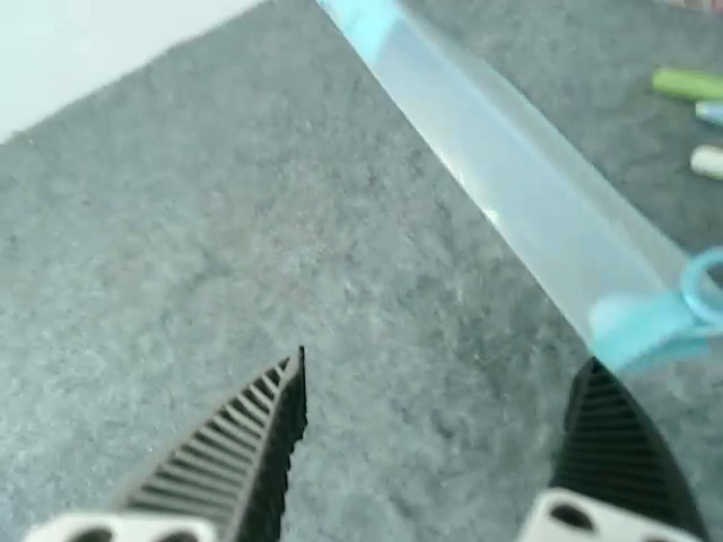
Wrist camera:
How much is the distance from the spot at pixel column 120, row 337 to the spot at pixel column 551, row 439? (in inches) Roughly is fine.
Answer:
11in.
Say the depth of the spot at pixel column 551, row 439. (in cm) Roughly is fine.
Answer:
22cm.
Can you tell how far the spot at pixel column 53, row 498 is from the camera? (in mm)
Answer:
307mm.
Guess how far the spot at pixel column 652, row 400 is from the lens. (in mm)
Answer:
216mm.
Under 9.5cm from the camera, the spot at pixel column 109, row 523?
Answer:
Yes.
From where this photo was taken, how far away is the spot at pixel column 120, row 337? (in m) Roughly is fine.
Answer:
0.34m.
